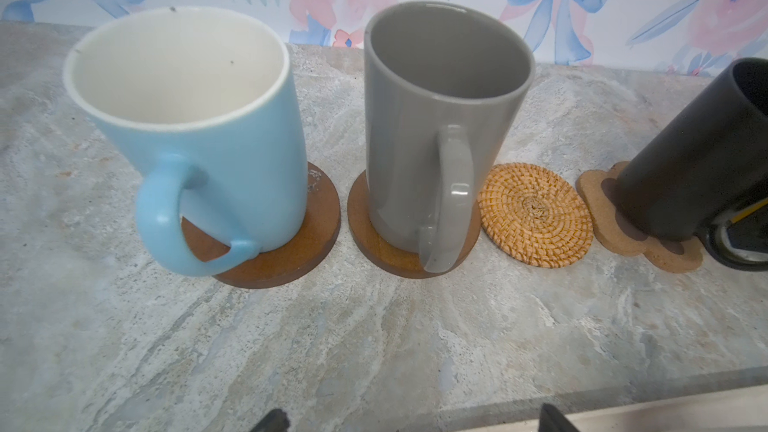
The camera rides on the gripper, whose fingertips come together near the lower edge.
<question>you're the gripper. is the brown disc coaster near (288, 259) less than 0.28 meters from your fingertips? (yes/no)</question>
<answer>Yes.</answer>
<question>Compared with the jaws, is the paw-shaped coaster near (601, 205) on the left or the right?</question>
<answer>That's right.</answer>
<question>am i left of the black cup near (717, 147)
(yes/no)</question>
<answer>Yes.</answer>
